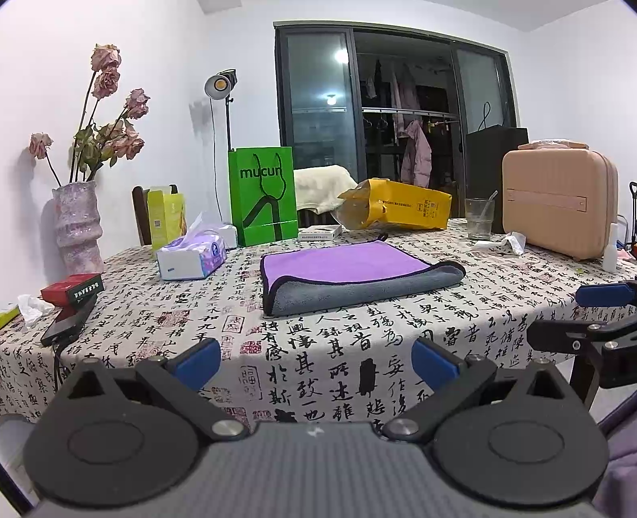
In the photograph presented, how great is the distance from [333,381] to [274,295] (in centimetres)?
12.6

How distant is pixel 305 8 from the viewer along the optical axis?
6.253 feet

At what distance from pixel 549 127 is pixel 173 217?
3619mm

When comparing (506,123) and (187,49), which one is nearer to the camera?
(187,49)

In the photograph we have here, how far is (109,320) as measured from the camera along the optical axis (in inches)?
14.14

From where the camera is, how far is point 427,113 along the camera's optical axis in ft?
10.022

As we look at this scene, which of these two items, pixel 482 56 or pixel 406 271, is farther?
pixel 482 56

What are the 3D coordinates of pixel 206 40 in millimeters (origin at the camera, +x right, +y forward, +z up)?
(-920, 1876, 1823)

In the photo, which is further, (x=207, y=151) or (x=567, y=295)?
(x=207, y=151)

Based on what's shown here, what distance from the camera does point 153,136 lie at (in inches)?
47.55

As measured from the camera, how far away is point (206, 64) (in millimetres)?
1932

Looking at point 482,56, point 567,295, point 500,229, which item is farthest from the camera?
point 482,56

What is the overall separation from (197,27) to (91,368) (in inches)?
101.45

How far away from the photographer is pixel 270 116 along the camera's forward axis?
213.2 centimetres

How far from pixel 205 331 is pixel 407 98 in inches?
149.45

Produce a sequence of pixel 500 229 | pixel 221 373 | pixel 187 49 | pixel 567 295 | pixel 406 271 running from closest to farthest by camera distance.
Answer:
pixel 221 373
pixel 567 295
pixel 406 271
pixel 500 229
pixel 187 49

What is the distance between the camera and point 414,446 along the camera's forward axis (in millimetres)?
51

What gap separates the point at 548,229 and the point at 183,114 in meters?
1.947

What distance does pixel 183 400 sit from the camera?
6.6 centimetres

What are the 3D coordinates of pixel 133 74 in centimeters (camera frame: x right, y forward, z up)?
(-79.2, 92.7, 80.1)

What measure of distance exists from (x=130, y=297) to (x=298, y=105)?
2.262 meters

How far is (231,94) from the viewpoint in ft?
6.549

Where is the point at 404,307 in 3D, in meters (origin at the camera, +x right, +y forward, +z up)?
(0.107, 0.361, -0.060)
